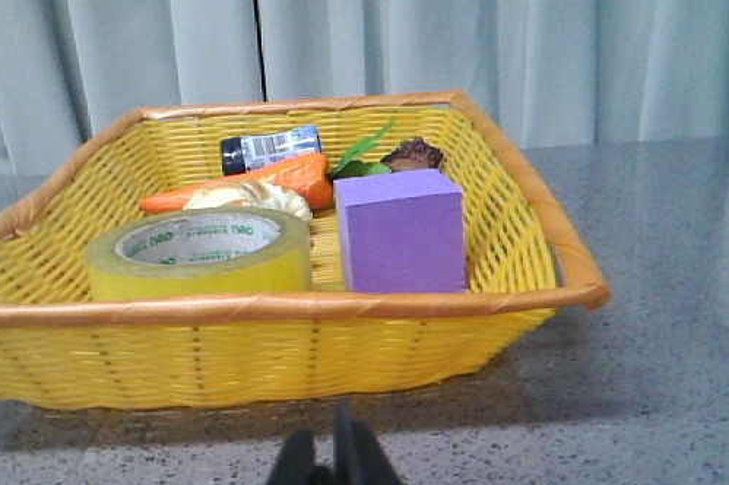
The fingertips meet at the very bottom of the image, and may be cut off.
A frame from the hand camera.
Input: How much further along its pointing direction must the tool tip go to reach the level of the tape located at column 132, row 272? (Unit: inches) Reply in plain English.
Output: Measured along the approach axis, the fingertips are short of the tape located at column 132, row 272 by 8.0 in.
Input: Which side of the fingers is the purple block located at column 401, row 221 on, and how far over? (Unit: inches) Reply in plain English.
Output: I need to move sideways to line up with the purple block located at column 401, row 221, and the move is 1.5 in to the right.
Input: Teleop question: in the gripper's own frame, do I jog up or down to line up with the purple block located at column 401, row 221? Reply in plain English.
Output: In the end effector's frame, pointing straight at the purple block located at column 401, row 221 requires the gripper to move down.
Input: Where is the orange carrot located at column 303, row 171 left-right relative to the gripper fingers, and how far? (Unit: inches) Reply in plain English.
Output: The side-to-side move that centers the gripper on the orange carrot located at column 303, row 171 is 0.6 in to the left.
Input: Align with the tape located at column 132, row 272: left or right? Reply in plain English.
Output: In the photo, the tape located at column 132, row 272 is found to the left of the gripper.
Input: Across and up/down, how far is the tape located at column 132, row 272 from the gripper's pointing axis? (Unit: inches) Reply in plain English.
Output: The alignment correction needed for the tape located at column 132, row 272 in the gripper frame is 3.4 in to the left and 1.4 in down.
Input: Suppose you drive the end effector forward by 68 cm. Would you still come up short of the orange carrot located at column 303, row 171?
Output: No
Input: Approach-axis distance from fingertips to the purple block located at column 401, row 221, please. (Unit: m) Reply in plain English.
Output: In the gripper's forward direction, the gap from the tips to the purple block located at column 401, row 221 measures 0.252 m.
